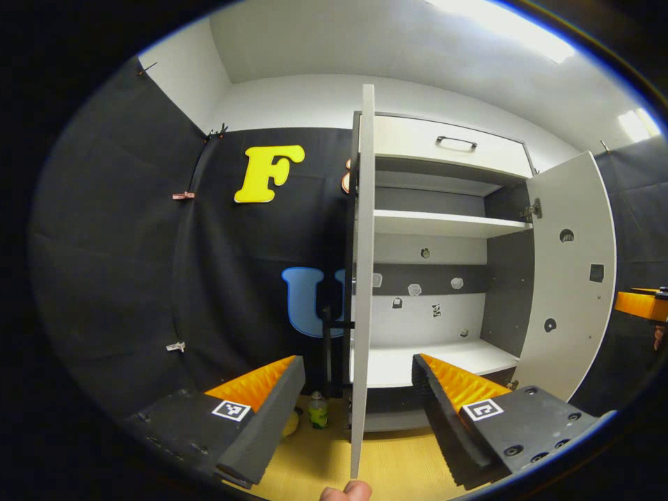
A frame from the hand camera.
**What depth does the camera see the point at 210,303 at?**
0.825 m

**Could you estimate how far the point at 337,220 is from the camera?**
0.865 m

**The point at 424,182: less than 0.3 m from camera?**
No

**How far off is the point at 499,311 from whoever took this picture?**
0.587 m

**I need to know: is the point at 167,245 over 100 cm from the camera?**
No

